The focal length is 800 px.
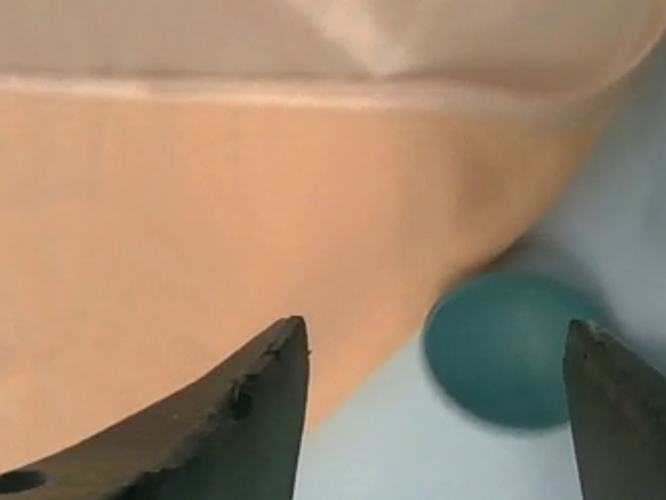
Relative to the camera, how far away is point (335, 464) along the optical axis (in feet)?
0.845

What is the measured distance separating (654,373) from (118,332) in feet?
0.835

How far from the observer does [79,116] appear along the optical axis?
29.9 centimetres

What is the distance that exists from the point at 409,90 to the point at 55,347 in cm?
23.3

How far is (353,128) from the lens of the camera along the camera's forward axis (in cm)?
21.2

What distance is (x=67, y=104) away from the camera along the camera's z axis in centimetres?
30.2

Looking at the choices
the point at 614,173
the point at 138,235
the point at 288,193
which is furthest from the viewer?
the point at 138,235

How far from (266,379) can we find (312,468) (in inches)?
6.37

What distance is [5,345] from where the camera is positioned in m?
0.398

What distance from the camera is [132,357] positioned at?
12.72 inches

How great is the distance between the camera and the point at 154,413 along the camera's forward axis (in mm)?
100

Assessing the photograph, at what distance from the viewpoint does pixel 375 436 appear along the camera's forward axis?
241 mm

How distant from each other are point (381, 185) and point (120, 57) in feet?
0.371

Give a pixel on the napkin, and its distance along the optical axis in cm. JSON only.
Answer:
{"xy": [193, 217], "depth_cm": 27.0}

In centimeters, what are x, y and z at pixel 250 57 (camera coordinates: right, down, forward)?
(-2.3, -5.5, 23.1)

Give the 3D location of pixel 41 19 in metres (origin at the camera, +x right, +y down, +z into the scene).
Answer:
(-0.103, -0.083, 0.298)

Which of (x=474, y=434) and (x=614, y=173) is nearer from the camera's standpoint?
(x=614, y=173)

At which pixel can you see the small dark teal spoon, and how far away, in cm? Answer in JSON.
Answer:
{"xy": [505, 347], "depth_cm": 18.1}

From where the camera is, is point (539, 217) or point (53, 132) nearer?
point (539, 217)
